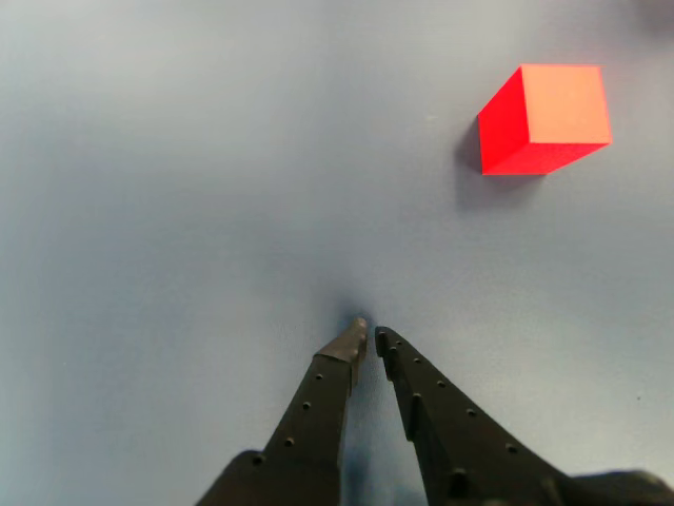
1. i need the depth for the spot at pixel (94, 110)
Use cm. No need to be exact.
17 cm
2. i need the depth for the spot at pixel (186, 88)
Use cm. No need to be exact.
17 cm
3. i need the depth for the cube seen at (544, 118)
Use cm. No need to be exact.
12 cm
